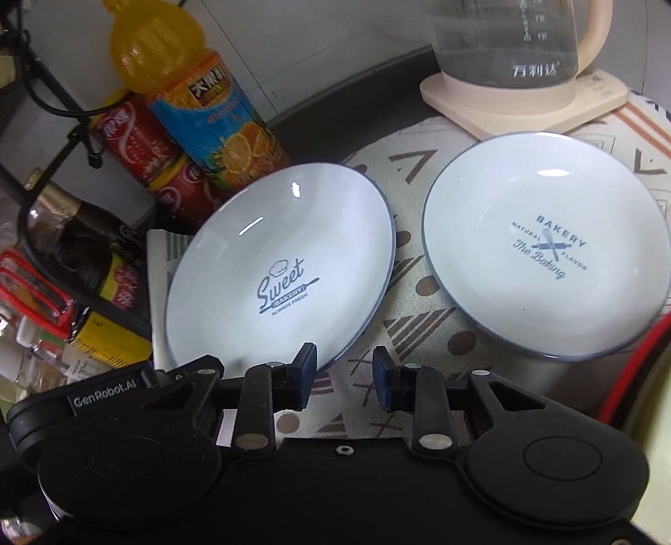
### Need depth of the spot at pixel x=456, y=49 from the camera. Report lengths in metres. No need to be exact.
It's about 0.19 metres away.

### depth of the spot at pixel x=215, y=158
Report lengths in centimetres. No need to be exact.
Somewhere near 25 centimetres.

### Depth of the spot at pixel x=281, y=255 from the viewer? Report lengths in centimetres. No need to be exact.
Roughly 26 centimetres from the viewpoint.

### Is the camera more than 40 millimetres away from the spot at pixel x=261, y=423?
Yes

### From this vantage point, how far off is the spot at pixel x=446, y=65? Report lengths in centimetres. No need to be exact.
The spot at pixel x=446, y=65 sits about 22 centimetres away.

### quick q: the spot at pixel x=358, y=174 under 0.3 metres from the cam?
Yes

